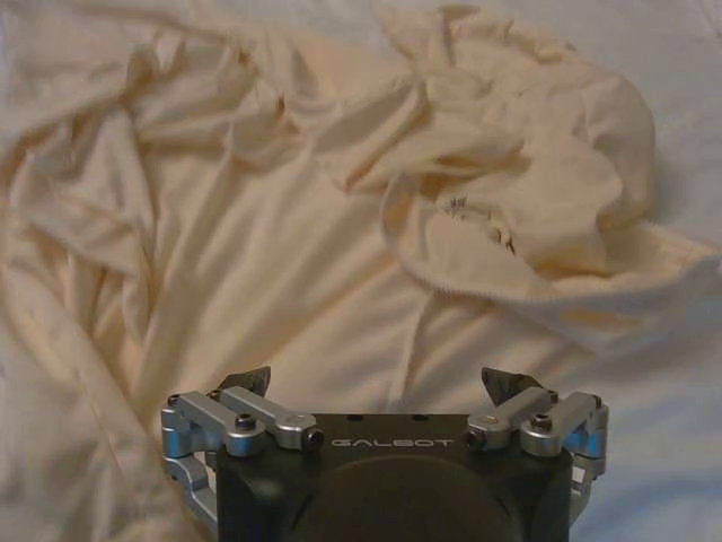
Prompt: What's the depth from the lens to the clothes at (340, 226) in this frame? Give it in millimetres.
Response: Roughly 355 mm.

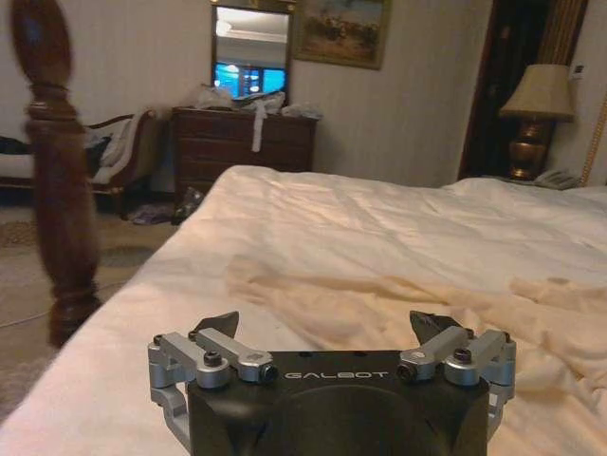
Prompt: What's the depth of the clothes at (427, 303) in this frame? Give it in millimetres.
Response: Roughly 544 mm.

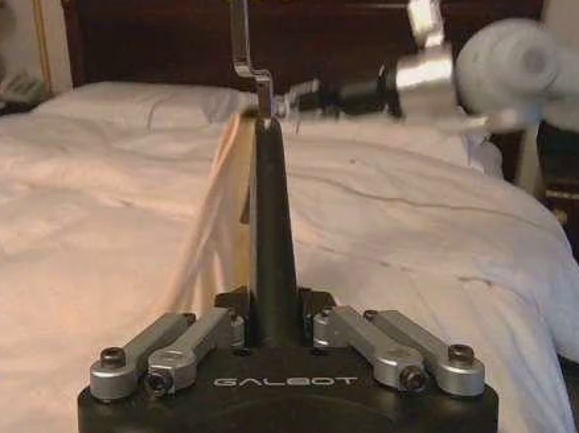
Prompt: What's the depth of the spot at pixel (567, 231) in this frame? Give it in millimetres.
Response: Roughly 1407 mm.

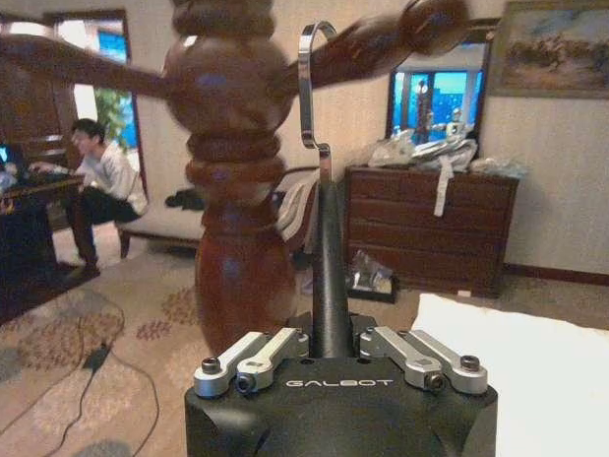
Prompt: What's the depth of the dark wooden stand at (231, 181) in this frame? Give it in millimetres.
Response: Roughly 265 mm.

